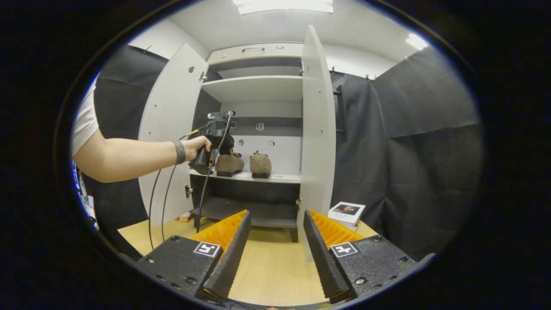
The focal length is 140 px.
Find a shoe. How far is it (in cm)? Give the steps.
Pixel: (261, 164)
Edge pixels: (249, 164), (270, 164)
Size in pixels = 270 − 249 = 21 px
Physical size ≈ 6.8 cm
Distance = focal length × physical size / size in pixels = 140 × 6.8 / 21 = 45.3 cm
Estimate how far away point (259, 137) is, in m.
0.74
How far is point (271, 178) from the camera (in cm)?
45.1
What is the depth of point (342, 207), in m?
0.67
